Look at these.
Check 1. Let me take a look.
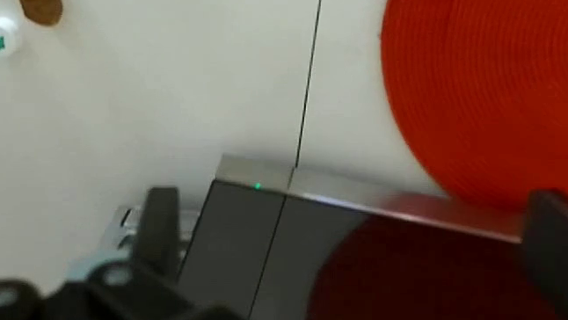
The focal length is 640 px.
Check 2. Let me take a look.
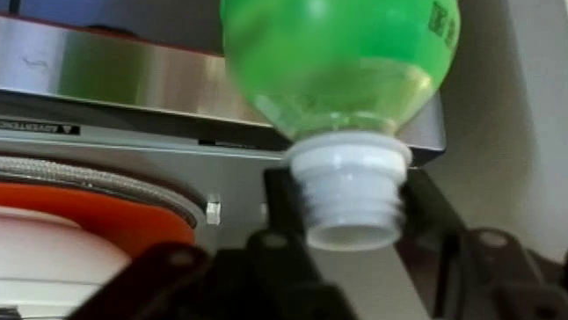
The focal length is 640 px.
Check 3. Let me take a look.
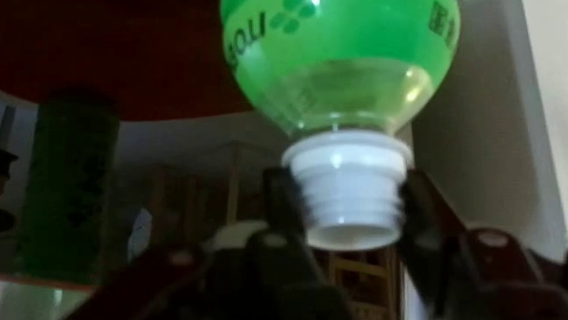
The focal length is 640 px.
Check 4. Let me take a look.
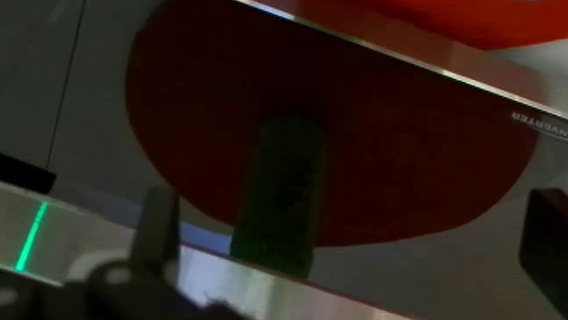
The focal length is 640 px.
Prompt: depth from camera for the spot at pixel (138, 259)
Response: About 123 mm.

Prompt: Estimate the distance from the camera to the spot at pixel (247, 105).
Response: About 391 mm.

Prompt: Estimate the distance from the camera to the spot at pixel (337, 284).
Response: About 328 mm.

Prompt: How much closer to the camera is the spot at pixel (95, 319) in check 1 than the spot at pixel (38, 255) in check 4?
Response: 167 mm.

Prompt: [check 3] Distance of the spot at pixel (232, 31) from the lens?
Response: About 170 mm.

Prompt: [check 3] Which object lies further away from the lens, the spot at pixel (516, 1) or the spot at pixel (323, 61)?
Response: The spot at pixel (516, 1).

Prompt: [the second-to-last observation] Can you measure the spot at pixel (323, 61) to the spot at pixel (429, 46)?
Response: About 27 mm.

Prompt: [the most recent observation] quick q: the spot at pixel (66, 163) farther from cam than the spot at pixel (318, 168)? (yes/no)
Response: No.

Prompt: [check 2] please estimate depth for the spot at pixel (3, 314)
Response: About 433 mm.

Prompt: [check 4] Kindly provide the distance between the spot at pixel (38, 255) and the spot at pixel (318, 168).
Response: About 166 mm.

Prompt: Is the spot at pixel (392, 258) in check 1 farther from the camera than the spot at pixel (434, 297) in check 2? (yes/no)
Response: Yes.

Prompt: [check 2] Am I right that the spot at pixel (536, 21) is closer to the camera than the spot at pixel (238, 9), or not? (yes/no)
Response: No.

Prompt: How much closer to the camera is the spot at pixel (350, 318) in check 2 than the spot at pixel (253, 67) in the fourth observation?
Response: 315 mm.

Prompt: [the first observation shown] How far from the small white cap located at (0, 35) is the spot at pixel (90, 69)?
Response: About 84 mm.

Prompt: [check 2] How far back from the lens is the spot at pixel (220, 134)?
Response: About 369 mm.

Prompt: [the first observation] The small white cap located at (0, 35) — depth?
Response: About 557 mm.

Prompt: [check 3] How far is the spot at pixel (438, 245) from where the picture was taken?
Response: About 141 mm.

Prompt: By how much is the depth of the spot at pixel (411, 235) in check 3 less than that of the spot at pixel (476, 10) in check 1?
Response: 352 mm.

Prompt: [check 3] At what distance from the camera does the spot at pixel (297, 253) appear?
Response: About 124 mm.

